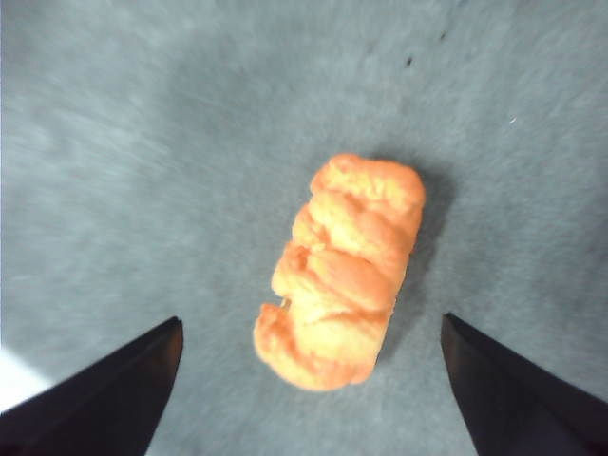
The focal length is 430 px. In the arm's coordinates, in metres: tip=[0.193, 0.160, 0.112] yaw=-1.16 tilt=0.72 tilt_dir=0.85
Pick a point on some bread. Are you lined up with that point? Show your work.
Bread: pixel (343, 271)
Going straight down, the gripper lands at: (365, 335)
Offset right in the image ≈ -0.008 m
Offset up in the image ≈ 0.026 m
Image right, in the arm's axes = (cos(yaw), sin(yaw)) = (cos(-1.16), sin(-1.16)) = (0.399, -0.917)
Image up, in the arm's axes = (-sin(yaw), cos(yaw)) = (0.917, 0.399)
Move = offset right · image right + offset up · image up = -0.008 · (0.399, -0.917) + 0.026 · (0.917, 0.399) = (0.021, 0.018) m
Goal = tip + move = (0.193, 0.160) + (0.021, 0.018) = (0.214, 0.178) m
Distance to move = √(0.021² + 0.018²) = 0.028 m
Lined up (within 0.02 m)? 0.028 ≥ 0.02, so no
